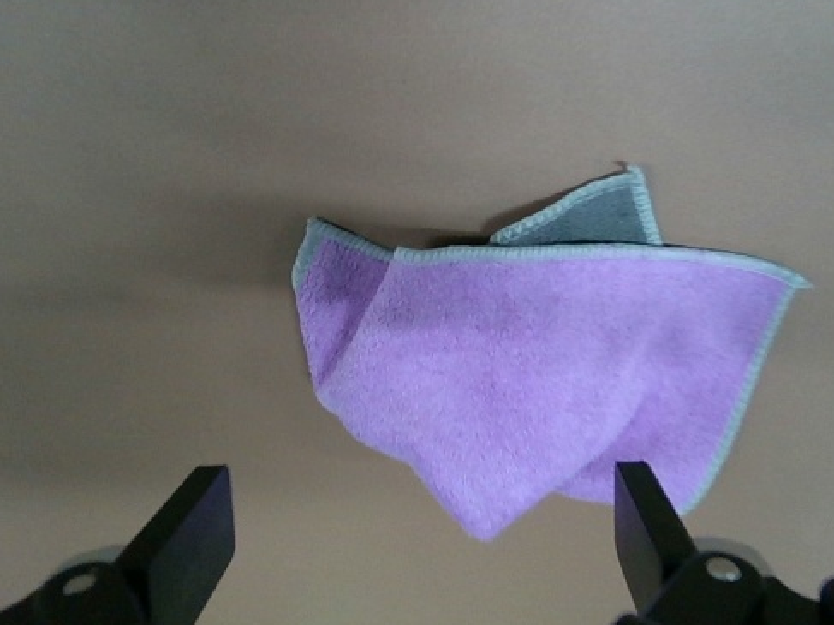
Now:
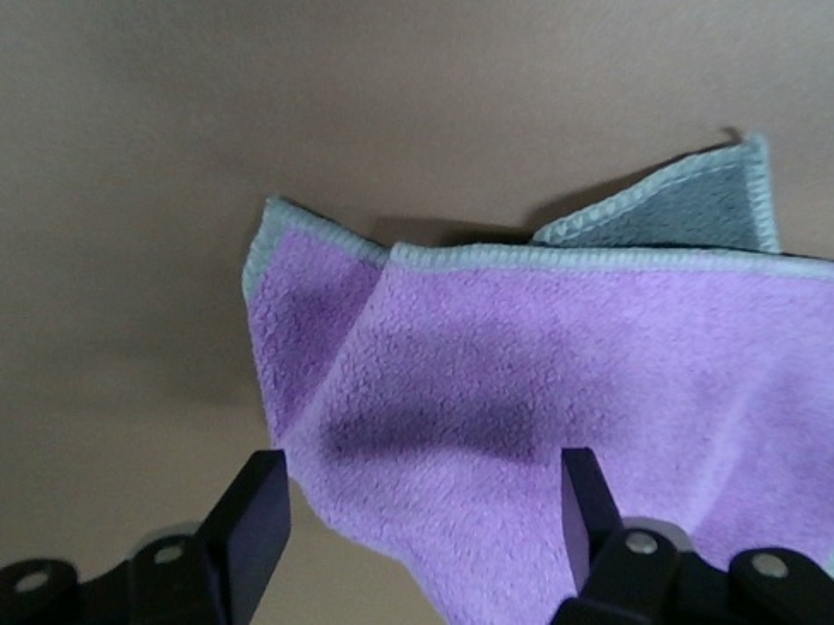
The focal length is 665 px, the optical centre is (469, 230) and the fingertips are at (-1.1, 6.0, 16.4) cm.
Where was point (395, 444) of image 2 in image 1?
[400, 383]
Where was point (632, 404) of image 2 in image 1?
[562, 351]
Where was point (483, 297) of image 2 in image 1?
[456, 280]
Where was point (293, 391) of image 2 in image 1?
[329, 351]
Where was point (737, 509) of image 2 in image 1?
[648, 428]
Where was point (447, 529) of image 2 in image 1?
[438, 439]
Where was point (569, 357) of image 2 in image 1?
[516, 319]
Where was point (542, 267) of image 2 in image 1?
[495, 260]
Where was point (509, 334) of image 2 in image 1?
[475, 305]
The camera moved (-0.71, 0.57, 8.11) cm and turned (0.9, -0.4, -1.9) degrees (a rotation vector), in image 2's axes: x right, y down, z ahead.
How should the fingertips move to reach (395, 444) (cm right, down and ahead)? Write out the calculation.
Match in image 1: (400, 383)
Lens distortion: small
With the camera's turn undone = (400, 383) rotated by (-0.9, 0.4, 1.9) degrees = (399, 392)
Parallax in y = 392 - 444 = -52 px
Pixels from centre = 392 - 230 = 162 px
Depth = (focal length * move down - pixels from centre * move ahead) / parallax = (665 * 0.57 - 162 * 8.11) / (-52) = (379.05 - 1313.82) / (-52) = -934.77 / (-52) = 18.0 cm
Right of the camera = (x - centre x) * depth / focal length = (395 - 469) * 18.0 / 665 = -2.0 cm
Down from the camera = (y - centre y) * depth / focal length = (444 - 230) * 18.0 / 665 = 5.8 cm
Offset = (right, down, depth) - fingertips = (-2.0, 5.8, 18.0) - (-1.1, 6.0, 16.4) = (-0.9, -0.2, 1.6) cm
Between the fingers? no
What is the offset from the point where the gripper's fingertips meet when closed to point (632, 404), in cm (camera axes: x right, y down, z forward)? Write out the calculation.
Match in image 1: (562, 351)
Lens distortion: small
With the camera's turn undone = (562, 351) rotated by (-0.9, 0.4, 1.9) degrees = (563, 365)
Parallax in x = 563 - 632 = -69 px
Pixels from centre = 563 - 469 = 94 px
Depth = (focal length * move right - pixels from centre * move ahead) / parallax = (665 * (-0.71) - 94 * 8.11) / (-69) = (-472.15 - 762.34) / (-69) = -1234.49 / (-69) = 17.9 cm
Right of the camera = (x - centre x) * depth / focal length = (632 - 469) * 17.9 / 665 = 4.4 cm
Down from the camera = (y - centre y) * depth / focal length = (404 - 230) * 17.9 / 665 = 4.7 cm
Offset = (right, down, depth) - fingertips = (4.4, 4.7, 17.9) - (-1.1, 6.0, 16.4) = (5.5, -1.3, 1.5) cm
Between the fingers? no
